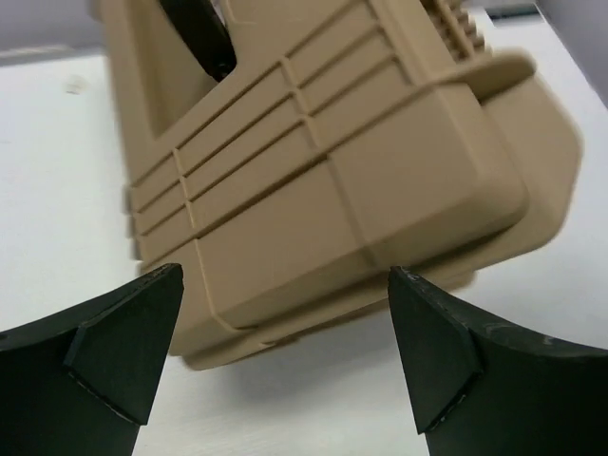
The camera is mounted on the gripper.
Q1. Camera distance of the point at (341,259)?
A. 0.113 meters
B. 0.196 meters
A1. B

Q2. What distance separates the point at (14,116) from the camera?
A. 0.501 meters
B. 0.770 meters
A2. A

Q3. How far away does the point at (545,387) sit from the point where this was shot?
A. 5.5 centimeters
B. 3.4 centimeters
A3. A

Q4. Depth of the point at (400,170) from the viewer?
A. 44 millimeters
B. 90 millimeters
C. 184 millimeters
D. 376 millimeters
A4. C

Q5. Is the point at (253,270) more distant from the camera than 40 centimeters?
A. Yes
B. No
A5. B

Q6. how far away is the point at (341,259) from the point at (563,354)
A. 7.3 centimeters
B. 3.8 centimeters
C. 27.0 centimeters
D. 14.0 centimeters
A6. D

